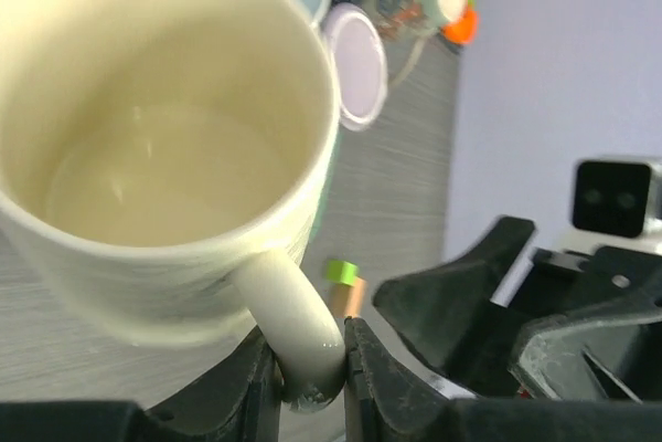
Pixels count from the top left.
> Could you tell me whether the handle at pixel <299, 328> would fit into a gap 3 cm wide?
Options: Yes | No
Yes
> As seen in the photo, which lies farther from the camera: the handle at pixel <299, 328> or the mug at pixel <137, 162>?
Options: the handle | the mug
the mug
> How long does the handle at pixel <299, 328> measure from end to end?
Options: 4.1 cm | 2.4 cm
4.1 cm
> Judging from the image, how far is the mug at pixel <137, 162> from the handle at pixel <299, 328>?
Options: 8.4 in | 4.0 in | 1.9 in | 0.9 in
4.0 in
